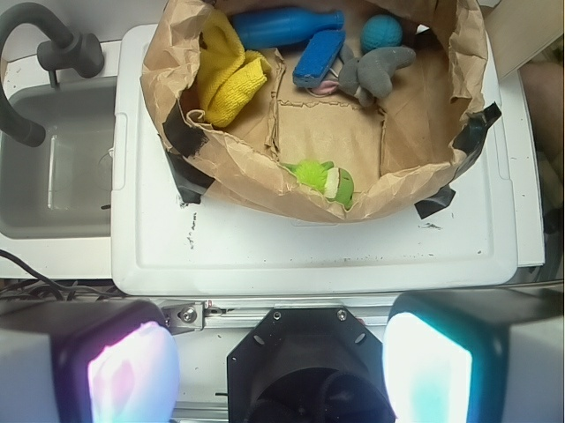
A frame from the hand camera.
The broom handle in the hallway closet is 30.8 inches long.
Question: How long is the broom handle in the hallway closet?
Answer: 30.8 inches

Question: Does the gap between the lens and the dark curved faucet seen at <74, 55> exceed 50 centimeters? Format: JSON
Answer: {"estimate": false}

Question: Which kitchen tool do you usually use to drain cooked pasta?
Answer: A colander

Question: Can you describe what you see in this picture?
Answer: I'm looking down at an open brown paper bag taped to a white surface, holding a yellow cloth, a blue bottle, a blue block-like item, a blue ball and some soft toys, with a gray sink and faucet to the left and my gripper's glowing fingertips below.

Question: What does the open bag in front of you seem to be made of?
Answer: Brown paper

